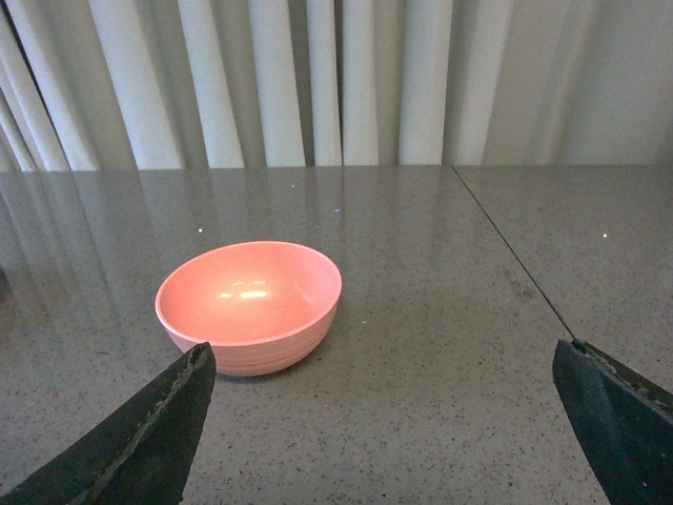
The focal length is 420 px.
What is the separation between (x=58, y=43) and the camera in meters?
0.630

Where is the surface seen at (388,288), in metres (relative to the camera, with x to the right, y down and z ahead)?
(0.049, 0.029, 0.397)

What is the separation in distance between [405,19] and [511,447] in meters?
0.596

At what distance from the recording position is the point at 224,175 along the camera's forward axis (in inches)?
26.68

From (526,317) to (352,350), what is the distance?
0.154 meters

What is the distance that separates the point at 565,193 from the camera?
60.2cm

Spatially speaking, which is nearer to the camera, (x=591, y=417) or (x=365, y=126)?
(x=591, y=417)

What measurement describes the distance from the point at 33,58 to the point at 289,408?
0.674m

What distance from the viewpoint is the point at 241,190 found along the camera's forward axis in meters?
0.618

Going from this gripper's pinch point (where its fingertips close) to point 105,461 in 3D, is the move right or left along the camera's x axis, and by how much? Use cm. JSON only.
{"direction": "left", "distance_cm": 4.3}

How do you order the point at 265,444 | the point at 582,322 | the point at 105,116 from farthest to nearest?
the point at 105,116 > the point at 582,322 > the point at 265,444

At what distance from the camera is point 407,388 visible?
28.9cm

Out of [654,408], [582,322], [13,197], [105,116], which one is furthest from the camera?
[105,116]

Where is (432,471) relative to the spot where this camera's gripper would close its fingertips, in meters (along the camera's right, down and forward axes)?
(0.047, 0.099, 0.136)

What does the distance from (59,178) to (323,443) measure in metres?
0.663

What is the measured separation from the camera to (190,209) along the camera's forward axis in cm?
56.8

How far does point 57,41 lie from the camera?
24.75 inches

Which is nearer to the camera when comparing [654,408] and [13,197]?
[654,408]

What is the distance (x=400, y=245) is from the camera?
47.0 centimetres

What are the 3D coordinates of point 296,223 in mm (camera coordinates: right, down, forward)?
(-51, -43, 527)

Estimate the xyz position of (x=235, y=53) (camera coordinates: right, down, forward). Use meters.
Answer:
(-0.157, -0.316, 0.643)

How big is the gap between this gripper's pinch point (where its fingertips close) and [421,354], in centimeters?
23.2

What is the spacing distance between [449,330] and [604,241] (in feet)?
0.860

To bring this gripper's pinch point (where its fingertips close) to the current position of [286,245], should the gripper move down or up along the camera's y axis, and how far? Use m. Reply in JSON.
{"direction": "up", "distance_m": 0.033}

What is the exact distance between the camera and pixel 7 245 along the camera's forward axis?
0.488 meters

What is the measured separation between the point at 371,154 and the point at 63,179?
506mm

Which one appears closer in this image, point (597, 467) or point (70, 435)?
point (597, 467)
